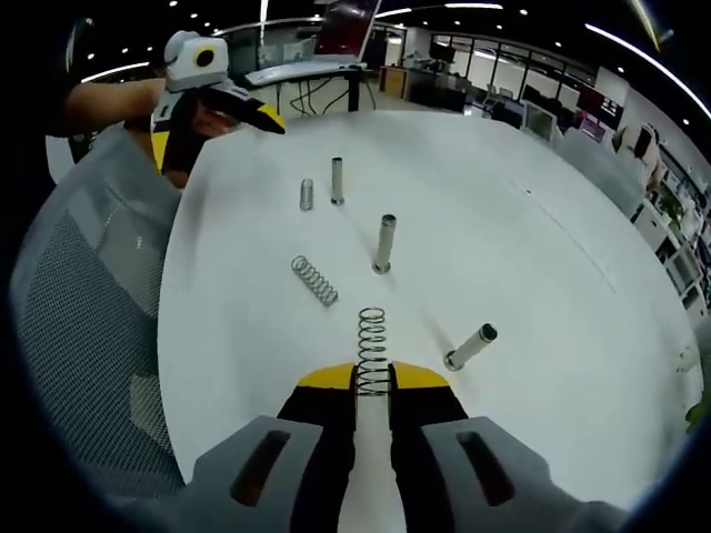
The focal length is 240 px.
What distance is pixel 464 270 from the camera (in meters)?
0.23

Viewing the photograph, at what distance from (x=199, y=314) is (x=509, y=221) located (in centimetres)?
39.2

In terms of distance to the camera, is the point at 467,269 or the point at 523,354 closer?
the point at 523,354

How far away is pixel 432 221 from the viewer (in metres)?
0.27

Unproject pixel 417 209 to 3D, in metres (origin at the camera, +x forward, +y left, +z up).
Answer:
(0.286, -0.066, 0.067)

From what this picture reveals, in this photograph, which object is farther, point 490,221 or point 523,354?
point 490,221

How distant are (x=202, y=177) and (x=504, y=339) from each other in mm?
494

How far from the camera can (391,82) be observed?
154.98 inches

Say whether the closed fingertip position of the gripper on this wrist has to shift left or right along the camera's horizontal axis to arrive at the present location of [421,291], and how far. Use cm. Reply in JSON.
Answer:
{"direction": "right", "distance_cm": 4.7}

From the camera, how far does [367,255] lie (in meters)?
0.23

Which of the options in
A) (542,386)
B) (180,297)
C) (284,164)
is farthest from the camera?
(284,164)

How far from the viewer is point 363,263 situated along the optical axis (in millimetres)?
223

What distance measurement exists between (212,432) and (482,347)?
0.20 metres

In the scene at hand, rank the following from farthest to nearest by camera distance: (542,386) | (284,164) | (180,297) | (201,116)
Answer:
(284,164) → (201,116) → (180,297) → (542,386)

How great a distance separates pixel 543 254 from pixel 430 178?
0.21 metres

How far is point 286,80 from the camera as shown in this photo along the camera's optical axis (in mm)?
361

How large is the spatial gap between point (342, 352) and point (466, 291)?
0.416 feet

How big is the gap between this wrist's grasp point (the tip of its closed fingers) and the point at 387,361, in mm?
42

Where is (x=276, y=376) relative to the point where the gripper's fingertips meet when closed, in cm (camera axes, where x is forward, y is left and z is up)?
(2.3, 6.8, -2.1)

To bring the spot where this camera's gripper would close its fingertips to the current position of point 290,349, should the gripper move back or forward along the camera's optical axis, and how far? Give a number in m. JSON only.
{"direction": "forward", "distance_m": 0.039}

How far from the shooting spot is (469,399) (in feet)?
0.47

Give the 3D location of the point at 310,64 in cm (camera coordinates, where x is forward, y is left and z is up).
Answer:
(42.8, 13.7, 50.0)

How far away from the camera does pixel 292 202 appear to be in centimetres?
28.0

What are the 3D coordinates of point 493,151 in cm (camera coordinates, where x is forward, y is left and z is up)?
(49.3, -33.2, 28.7)

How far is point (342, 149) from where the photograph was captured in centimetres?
39.5

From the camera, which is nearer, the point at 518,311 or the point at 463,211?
the point at 518,311

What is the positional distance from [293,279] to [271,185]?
0.17 meters
